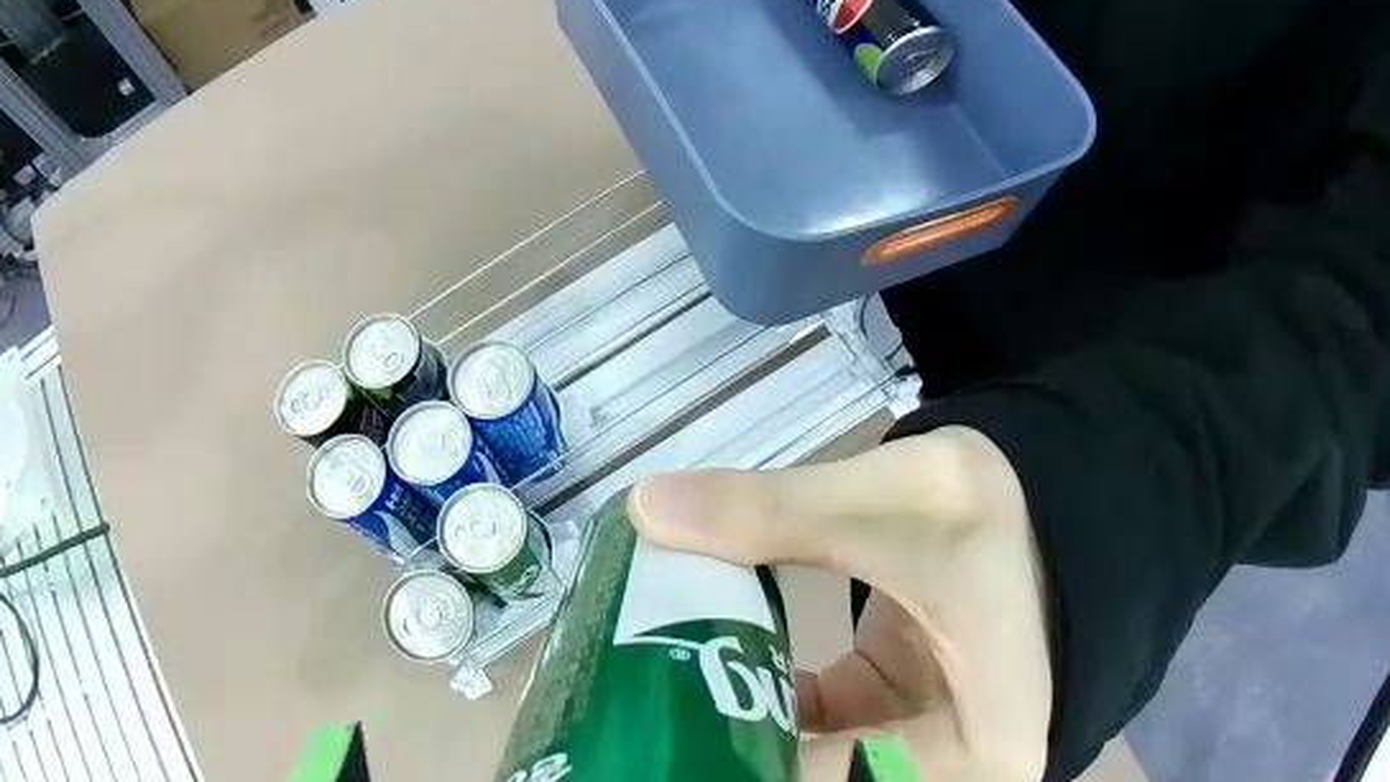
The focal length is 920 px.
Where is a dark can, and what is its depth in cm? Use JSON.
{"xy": [392, 361], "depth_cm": 56.3}
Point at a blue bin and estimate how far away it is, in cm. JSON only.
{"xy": [816, 192], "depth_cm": 44.4}
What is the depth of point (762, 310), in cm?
42.0
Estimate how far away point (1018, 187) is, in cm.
36.4
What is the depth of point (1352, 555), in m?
1.338
